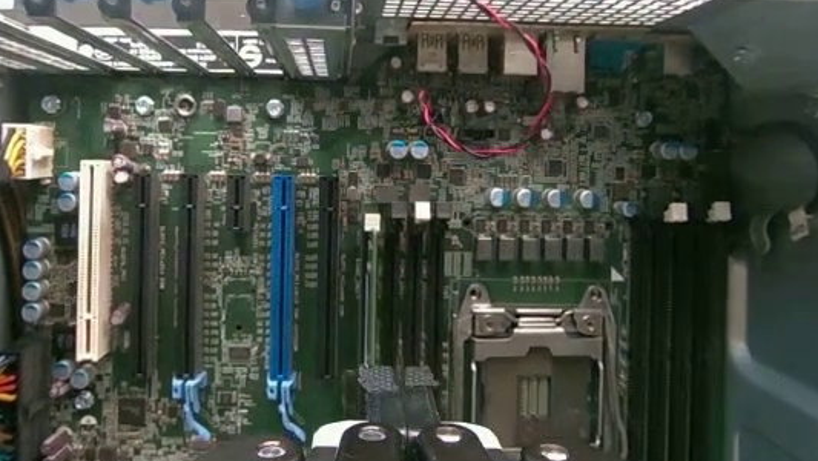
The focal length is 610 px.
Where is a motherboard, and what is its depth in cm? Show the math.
Location: (298, 260)
Endpoints: (25, 292), (629, 246)
Span in the image = √((629 - 25)² + (292 - 246)²) = 606 px
Physical span ≈ 27.5 cm
Depth = focal length · physical span / span in the image = 610 · 27.5 / 606 = 27.7 cm
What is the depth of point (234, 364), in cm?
27.5
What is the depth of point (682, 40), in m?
0.26
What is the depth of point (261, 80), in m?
0.28
